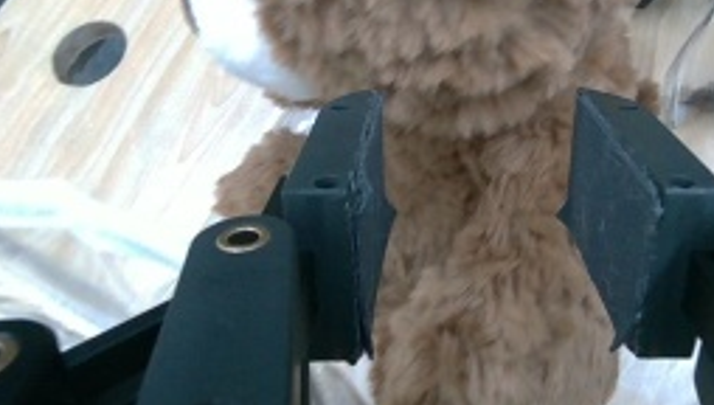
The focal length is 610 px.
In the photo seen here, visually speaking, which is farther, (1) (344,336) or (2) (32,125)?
(2) (32,125)

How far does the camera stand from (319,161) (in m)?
0.090

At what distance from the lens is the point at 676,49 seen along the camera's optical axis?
0.318 metres

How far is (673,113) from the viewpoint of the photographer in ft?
0.996

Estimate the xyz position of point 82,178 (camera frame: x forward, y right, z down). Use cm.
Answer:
(37.0, -15.4, -1.4)

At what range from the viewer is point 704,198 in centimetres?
7.4

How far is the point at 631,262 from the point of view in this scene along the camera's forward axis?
8.5cm

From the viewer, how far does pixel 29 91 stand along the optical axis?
40.3 centimetres

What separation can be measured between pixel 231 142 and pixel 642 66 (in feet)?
0.775

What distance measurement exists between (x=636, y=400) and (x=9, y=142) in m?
0.375

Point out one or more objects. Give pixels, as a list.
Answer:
- bear (468, 108)

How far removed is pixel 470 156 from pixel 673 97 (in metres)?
0.208

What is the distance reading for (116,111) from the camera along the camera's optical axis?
0.382 metres

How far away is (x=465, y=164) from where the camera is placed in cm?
16.1

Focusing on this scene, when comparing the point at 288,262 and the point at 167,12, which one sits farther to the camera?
the point at 167,12

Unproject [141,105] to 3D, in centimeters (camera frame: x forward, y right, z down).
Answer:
(38.0, -12.6, -5.9)

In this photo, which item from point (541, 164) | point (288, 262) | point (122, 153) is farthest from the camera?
point (122, 153)

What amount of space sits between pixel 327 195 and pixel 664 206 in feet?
0.145
